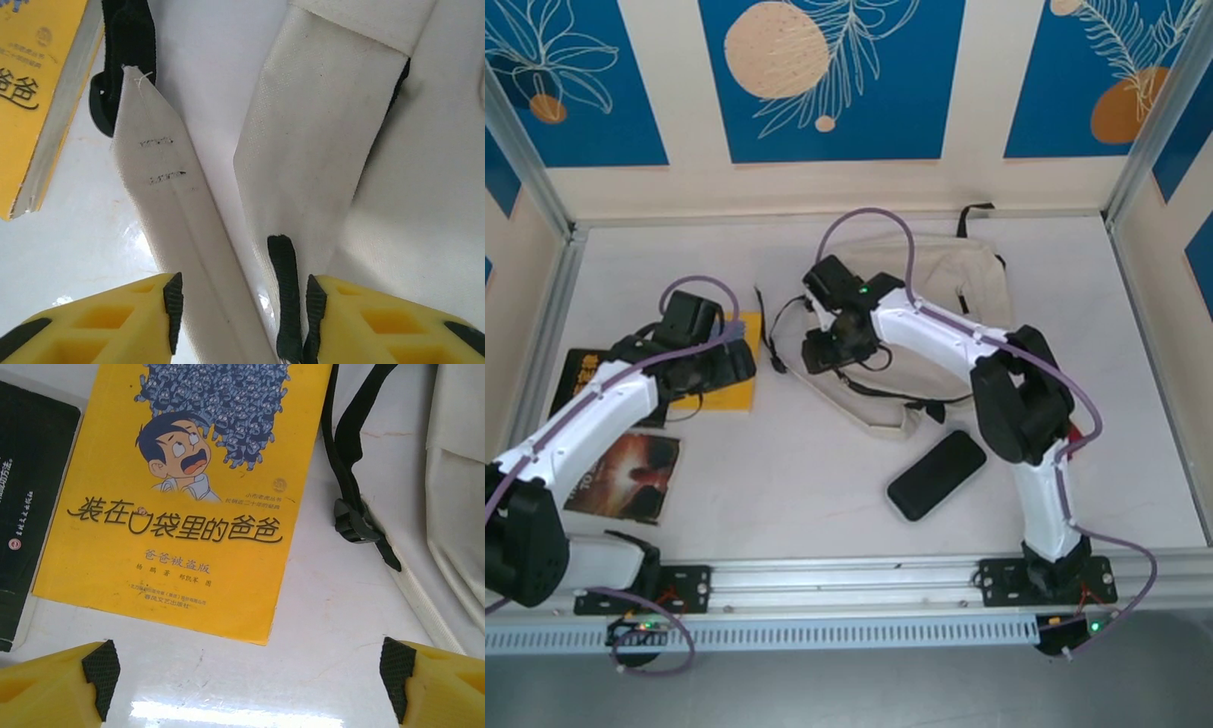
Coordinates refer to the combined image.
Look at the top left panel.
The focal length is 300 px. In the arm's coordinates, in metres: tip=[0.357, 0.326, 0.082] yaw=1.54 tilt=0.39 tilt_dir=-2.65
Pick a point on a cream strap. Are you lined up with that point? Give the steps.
Cream strap: pixel (174, 219)
Going straight down, the gripper lands at: (264, 242)
Error right in the image: about -0.039 m
Error up in the image: about 0.011 m
Image right, in the arm's axes = (cos(yaw), sin(yaw)) = (cos(1.54), sin(1.54)) = (0.031, 1.000)
Image up, in the arm's axes = (-sin(yaw), cos(yaw)) = (-1.000, 0.031)
Move = error right * image right + error up * image up = -0.039 * (0.031, 1.000) + 0.011 * (-1.000, 0.031) = (-0.012, -0.039) m
New position = tip + move = (0.357, 0.326) + (-0.012, -0.039) = (0.345, 0.287) m
Distance to move = sqrt((-0.012)^2 + (-0.039)^2) = 0.041 m
Lined up (within 0.02 m)? 0.041 >= 0.02, so no
